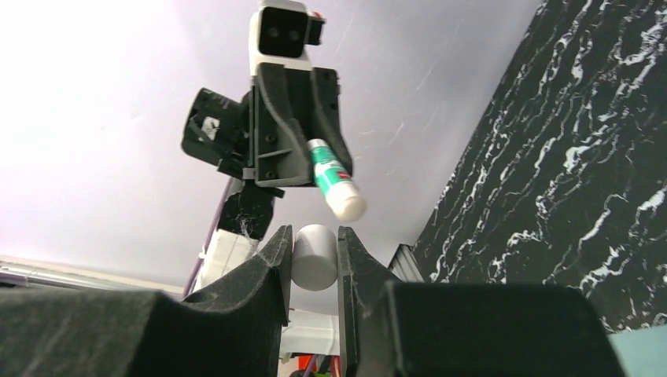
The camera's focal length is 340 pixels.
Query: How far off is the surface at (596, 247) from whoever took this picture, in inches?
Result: 16.4 inches
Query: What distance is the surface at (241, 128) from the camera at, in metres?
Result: 0.346 metres
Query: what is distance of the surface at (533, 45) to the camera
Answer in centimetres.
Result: 62.1 centimetres
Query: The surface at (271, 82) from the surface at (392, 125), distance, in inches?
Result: 20.4 inches
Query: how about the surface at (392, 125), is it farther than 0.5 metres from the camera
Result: yep
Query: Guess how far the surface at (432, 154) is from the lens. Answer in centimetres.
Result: 78.8 centimetres
